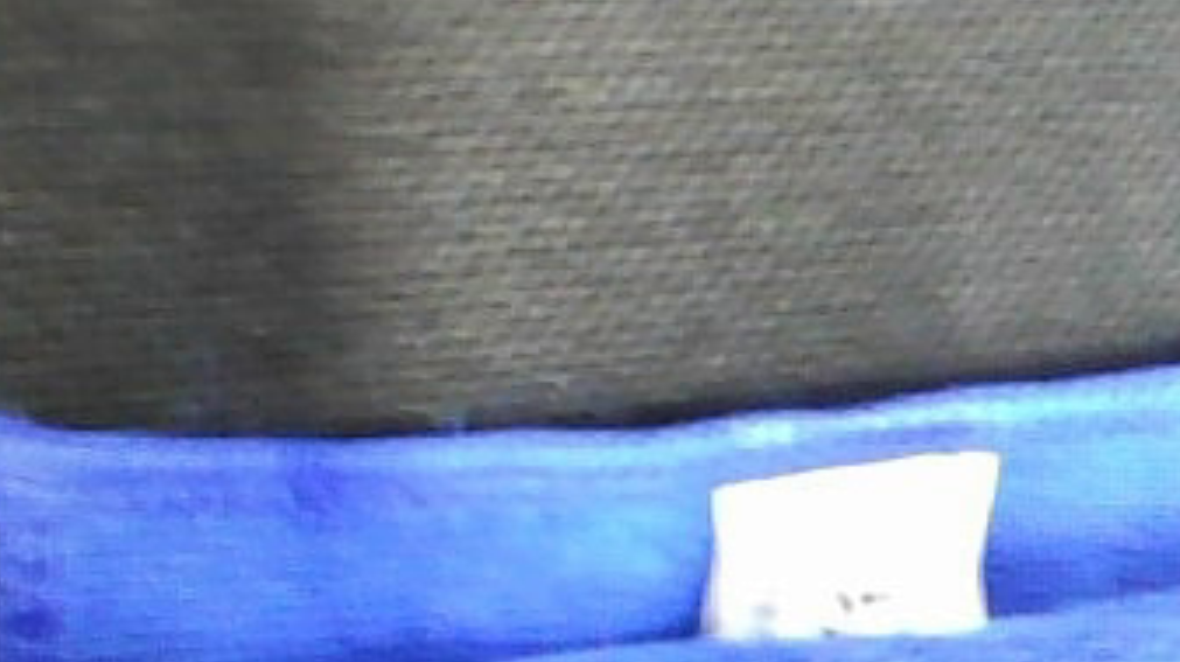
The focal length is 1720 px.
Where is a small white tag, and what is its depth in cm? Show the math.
Pixel: (856, 548)
Endpoints: (848, 467), (853, 635)
Size in the image = √((853 − 848)² + (635 − 467)²) = 168 px
Physical size ≈ 1.3 cm
Distance = focal length × physical size / size in the image = 1720 × 1.3 / 168 = 13.3 cm
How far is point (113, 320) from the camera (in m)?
0.114
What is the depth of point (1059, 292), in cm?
13.7
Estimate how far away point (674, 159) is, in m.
0.125
